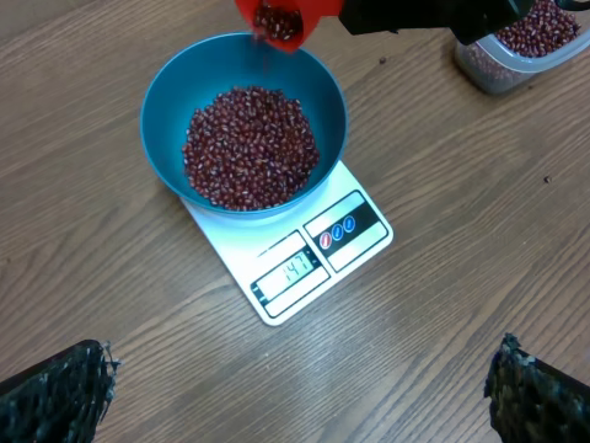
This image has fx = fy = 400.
- camera range to pixel (64, 249): 38.7 cm
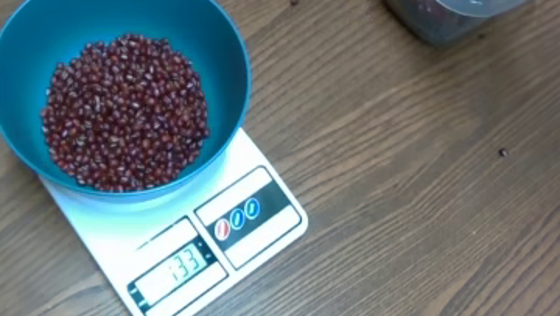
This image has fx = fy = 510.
- camera range to pixel (465, 307): 41.6 cm
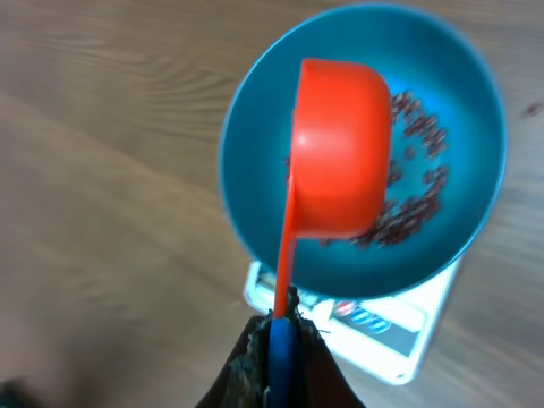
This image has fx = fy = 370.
- camera range to pixel (396, 25): 20.3 cm
